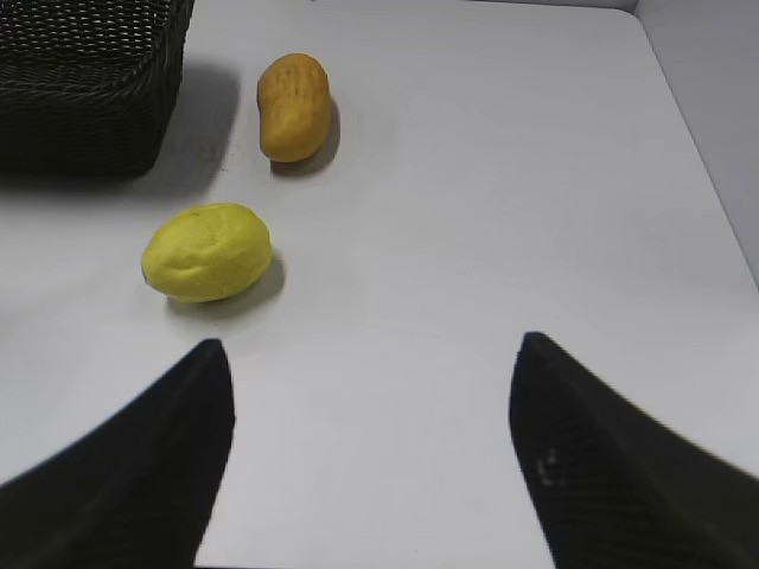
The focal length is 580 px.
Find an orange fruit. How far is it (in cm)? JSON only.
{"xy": [294, 107], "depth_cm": 46.8}
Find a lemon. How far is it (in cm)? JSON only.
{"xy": [208, 250], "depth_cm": 36.5}
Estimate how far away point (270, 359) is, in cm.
37.9
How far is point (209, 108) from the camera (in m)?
0.54
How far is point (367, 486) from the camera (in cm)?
32.8
